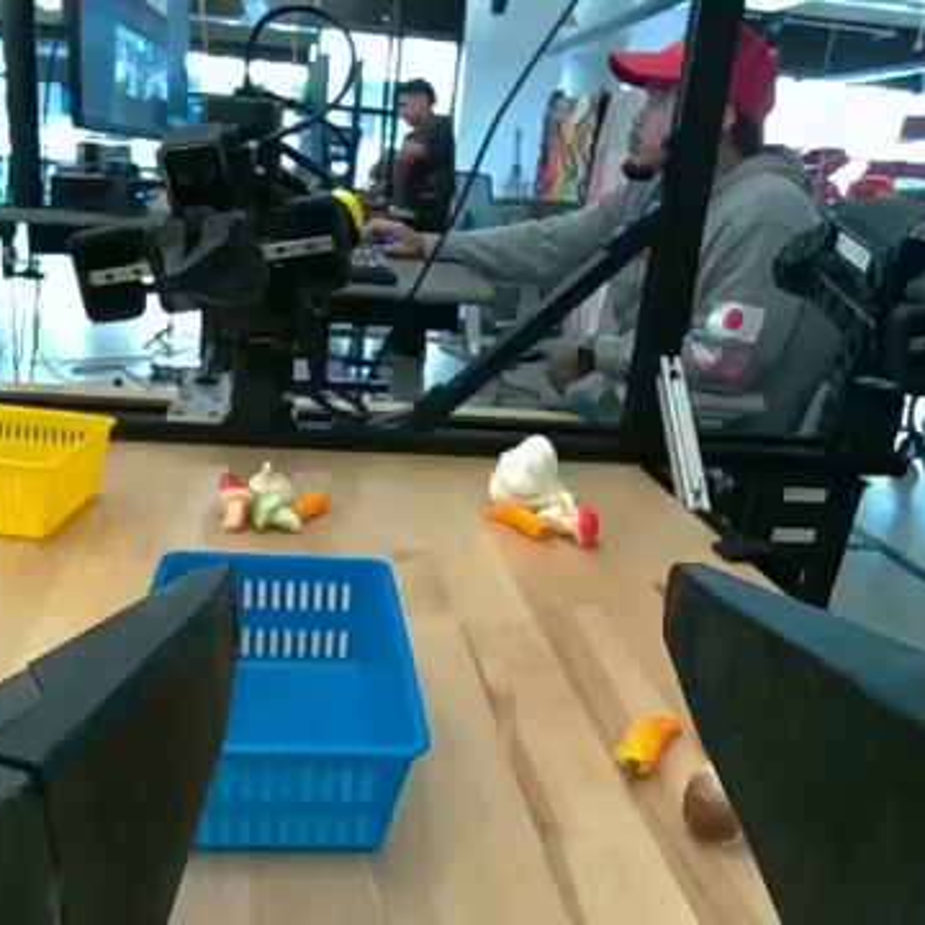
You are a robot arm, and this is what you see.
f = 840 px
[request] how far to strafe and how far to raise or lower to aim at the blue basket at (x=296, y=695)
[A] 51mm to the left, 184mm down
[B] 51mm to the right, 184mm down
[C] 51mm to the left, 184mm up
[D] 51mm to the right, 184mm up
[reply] A
